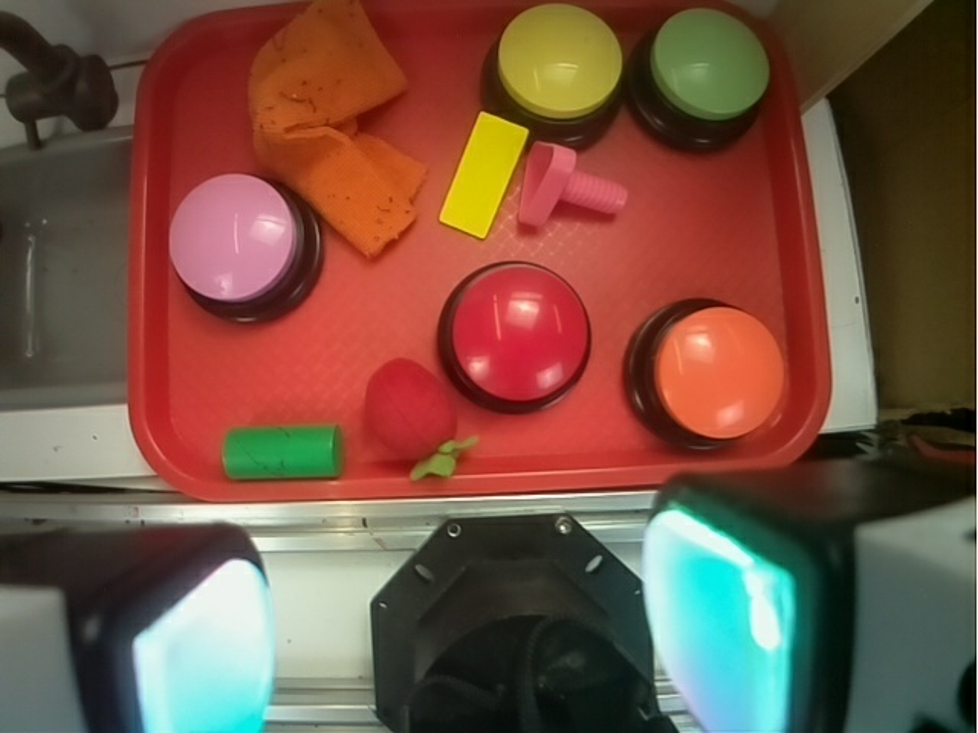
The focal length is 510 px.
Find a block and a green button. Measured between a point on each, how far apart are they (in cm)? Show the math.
Block: pixel (280, 454), depth ≈ 27.0 cm
Green button: pixel (706, 69), depth ≈ 28.1 cm
Offset in the image plane ≈ 32.7 cm
Depth offset = 28.1 - 27.0 = 1.1 cm
Total distance = √(offset in the image plane² + depth offset²) = √(32.7² + 1.1²) = 32.7 cm
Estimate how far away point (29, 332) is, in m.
0.293
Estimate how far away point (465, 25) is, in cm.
30.9
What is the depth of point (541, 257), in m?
0.304
